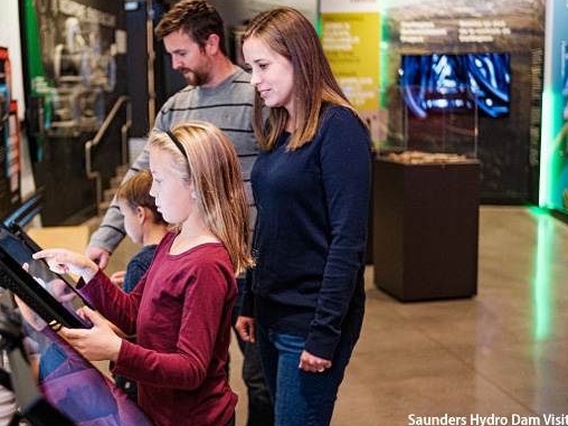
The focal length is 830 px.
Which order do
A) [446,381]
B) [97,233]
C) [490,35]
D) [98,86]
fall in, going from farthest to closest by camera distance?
[490,35]
[98,86]
[446,381]
[97,233]

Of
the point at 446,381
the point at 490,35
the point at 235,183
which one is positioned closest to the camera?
the point at 235,183

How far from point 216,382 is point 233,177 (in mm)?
443

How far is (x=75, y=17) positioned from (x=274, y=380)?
246 inches

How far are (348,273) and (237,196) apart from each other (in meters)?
0.38

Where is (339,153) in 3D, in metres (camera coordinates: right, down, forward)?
(0.13, -0.14, 2.03)

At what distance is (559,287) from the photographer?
21.2 ft

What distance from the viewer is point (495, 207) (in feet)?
36.6

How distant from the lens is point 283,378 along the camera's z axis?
215cm

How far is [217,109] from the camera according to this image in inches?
108

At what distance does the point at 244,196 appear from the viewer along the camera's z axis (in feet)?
6.04

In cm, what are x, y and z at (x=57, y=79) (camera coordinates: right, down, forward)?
(-194, -114, 704)

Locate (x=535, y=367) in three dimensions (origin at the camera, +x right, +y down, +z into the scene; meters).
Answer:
(1.34, 0.83, 4.53)

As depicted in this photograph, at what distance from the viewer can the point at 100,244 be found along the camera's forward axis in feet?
8.78

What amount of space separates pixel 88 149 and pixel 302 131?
667 cm

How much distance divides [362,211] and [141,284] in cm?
57

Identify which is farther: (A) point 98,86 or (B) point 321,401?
(A) point 98,86

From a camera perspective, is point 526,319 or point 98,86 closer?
point 526,319

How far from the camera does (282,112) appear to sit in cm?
221

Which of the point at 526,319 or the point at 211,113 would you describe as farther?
the point at 526,319

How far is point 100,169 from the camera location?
9.18 metres

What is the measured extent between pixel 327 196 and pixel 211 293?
0.52m

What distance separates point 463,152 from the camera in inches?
238
